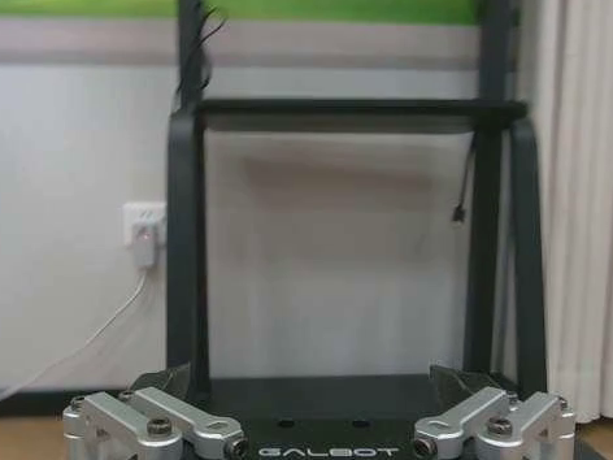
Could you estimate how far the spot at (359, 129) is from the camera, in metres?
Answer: I'd say 0.879m.
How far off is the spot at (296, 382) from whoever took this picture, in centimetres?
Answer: The depth is 99.7cm.
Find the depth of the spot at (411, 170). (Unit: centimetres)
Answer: Somewhere near 105.3cm.
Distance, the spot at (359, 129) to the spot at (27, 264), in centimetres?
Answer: They're about 68.4cm apart.
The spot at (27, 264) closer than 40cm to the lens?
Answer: No
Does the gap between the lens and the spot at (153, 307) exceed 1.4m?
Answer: No
